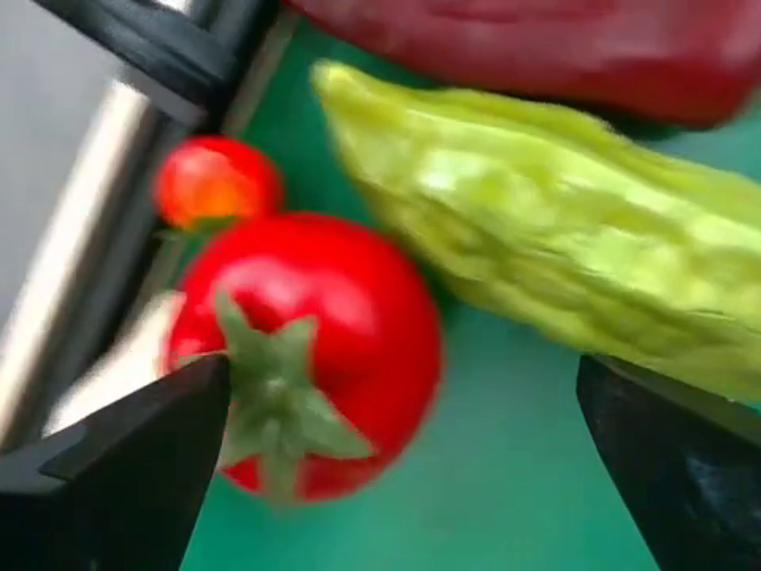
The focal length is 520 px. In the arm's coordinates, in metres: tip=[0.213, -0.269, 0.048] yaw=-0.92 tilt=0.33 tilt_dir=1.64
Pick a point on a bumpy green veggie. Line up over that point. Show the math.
Bumpy green veggie: at (625, 246)
Going straight down, the gripper lands at: (422, 358)
Offset right in the picture ≈ 0.041 m
Offset up in the picture ≈ 0.028 m
Picture right, in the arm's axes = (cos(yaw), sin(yaw)) = (cos(-0.92), sin(-0.92)) = (0.606, -0.796)
Picture up, in the arm's axes = (-sin(yaw), cos(yaw)) = (0.796, 0.606)
Move = offset right × picture right + offset up × picture up = 0.041 × (0.606, -0.796) + 0.028 × (0.796, 0.606) = (0.047, -0.016) m
New position = tip + move = (0.213, -0.269) + (0.047, -0.016) = (0.260, -0.285) m
Length of the move = √(0.047² + (-0.016)²) = 0.050 m
Already lined up (within 0.02 m)? 0.050 ≥ 0.02, so no
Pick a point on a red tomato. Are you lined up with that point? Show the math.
Red tomato: at (219, 180)
Going straight down, the gripper lands at: (422, 358)
Offset right in the picture ≈ -0.059 m
Offset up in the picture ≈ 0.041 m
Picture right, in the arm's axes = (cos(yaw), sin(yaw)) = (cos(-0.92), sin(-0.92)) = (0.606, -0.796)
Picture up, in the arm's axes = (-sin(yaw), cos(yaw)) = (0.796, 0.606)
Move = offset right × picture right + offset up × picture up = -0.059 × (0.606, -0.796) + 0.041 × (0.796, 0.606) = (-0.003, 0.072) m
New position = tip + move = (0.213, -0.269) + (-0.003, 0.072) = (0.210, -0.197) m
Length of the move = √((-0.003)² + 0.072²) = 0.072 m
Lined up (within 0.02 m)? 0.072 ≥ 0.02, so no
